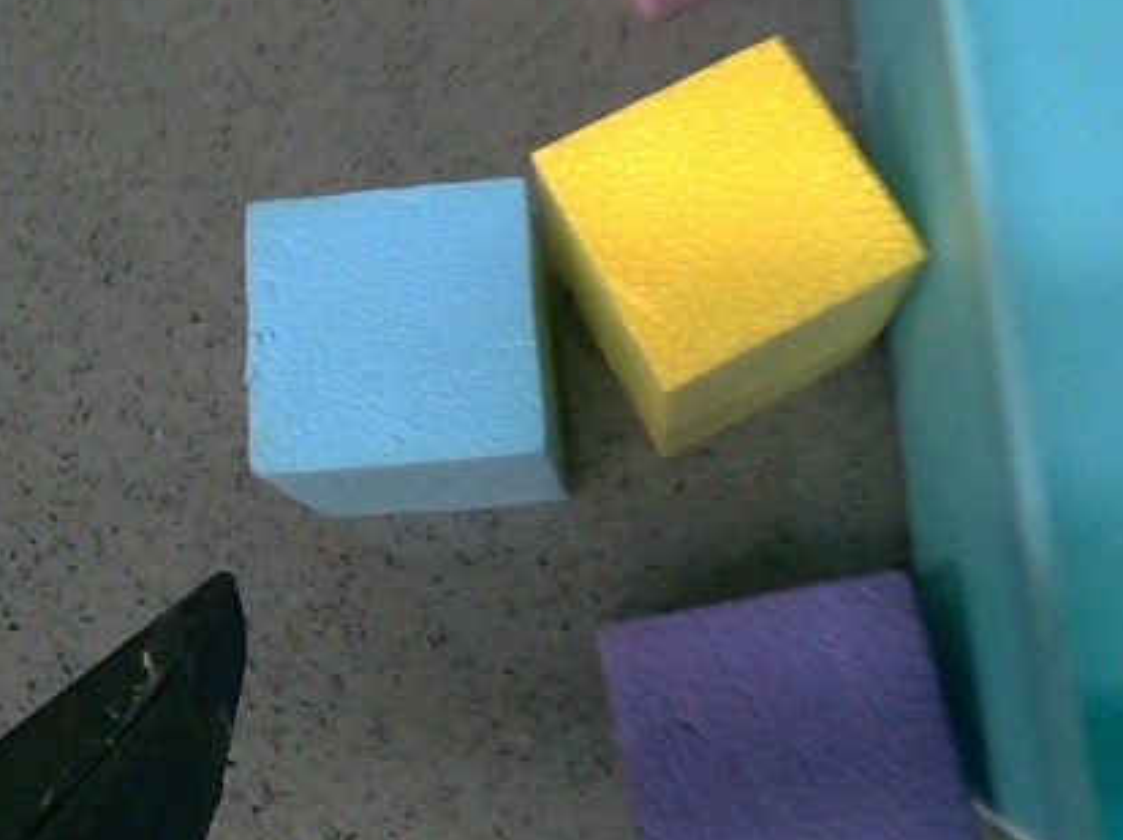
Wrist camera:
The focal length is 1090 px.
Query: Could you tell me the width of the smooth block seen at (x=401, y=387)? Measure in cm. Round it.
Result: 6
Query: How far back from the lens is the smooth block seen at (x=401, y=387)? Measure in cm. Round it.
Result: 21
